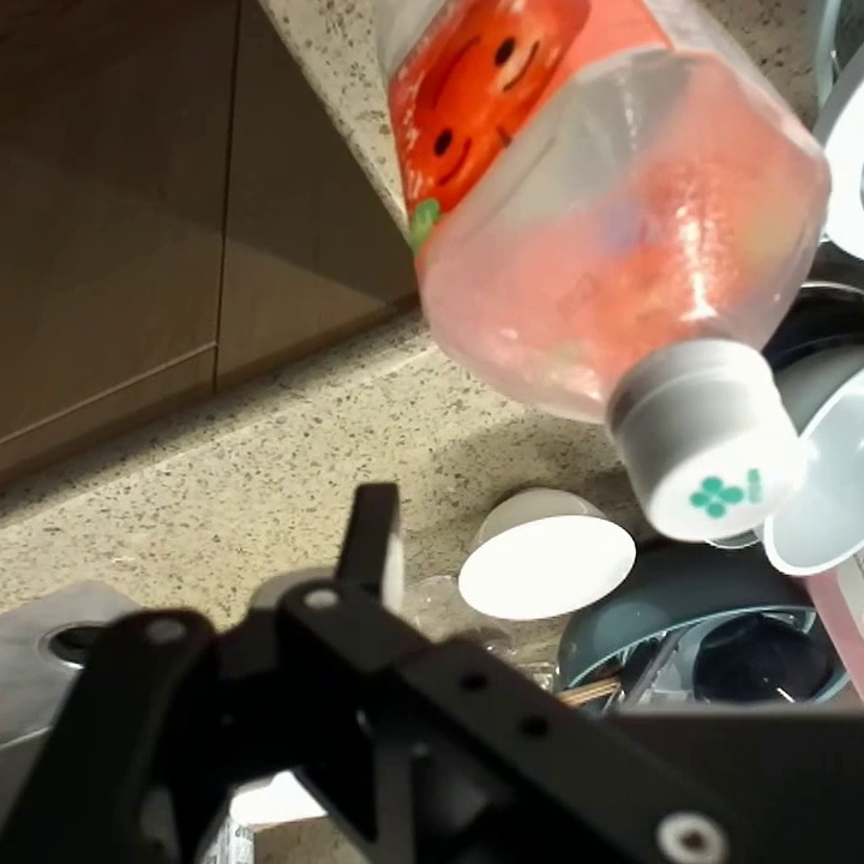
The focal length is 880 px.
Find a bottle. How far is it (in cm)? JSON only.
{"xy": [627, 227], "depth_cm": 16.7}
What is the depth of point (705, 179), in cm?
16.8
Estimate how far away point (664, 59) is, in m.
0.170
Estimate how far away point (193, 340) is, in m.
0.662
